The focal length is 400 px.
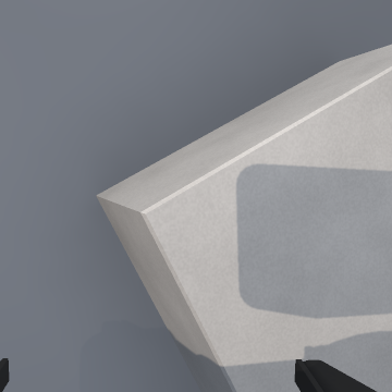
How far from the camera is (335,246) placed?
117 millimetres

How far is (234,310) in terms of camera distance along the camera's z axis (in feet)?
0.343

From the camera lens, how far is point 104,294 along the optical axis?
0.149 meters

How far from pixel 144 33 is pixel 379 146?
90 mm

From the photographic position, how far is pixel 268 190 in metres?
0.106

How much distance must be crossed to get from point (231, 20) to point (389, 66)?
6.7 centimetres

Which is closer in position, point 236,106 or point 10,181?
point 10,181

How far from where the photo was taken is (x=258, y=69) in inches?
6.68

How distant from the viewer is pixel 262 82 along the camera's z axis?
6.72 inches

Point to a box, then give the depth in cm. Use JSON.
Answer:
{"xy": [335, 227], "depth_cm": 11.6}

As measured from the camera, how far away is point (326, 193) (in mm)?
114

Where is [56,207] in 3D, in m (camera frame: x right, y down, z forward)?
(-0.050, 0.004, 0.139)

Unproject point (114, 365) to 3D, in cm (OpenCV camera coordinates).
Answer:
(-3.2, 6.6, 15.2)

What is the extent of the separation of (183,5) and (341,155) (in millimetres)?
86

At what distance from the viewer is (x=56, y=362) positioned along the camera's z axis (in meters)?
0.143

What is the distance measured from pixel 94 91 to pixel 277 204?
78 millimetres

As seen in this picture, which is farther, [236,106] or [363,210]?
[236,106]
